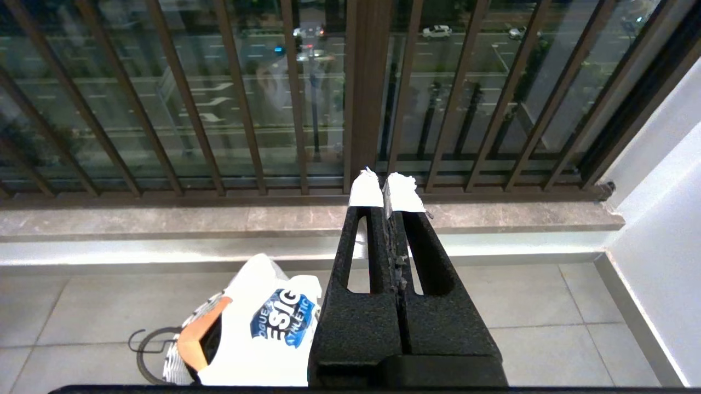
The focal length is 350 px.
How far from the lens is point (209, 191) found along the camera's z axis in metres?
1.079

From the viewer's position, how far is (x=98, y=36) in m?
0.718

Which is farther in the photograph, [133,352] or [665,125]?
[133,352]

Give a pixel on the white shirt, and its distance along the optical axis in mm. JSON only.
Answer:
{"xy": [263, 328], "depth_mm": 752}

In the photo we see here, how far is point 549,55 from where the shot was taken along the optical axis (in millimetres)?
785

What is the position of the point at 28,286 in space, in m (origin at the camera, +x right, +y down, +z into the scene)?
(-1.111, 0.321, 1.210)

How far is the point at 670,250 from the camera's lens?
1017 mm

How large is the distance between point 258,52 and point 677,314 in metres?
1.325

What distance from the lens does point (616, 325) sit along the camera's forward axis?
1167 mm

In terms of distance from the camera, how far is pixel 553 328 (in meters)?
1.149

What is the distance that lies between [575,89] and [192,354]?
1057mm

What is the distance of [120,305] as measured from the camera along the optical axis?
1.176 meters

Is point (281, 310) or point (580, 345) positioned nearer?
point (281, 310)

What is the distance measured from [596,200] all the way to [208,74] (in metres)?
1.172

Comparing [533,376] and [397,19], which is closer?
[397,19]

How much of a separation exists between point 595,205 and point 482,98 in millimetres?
583

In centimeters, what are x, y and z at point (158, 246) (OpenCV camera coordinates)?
(-63.7, 17.4, 115.6)

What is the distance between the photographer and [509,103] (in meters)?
0.869
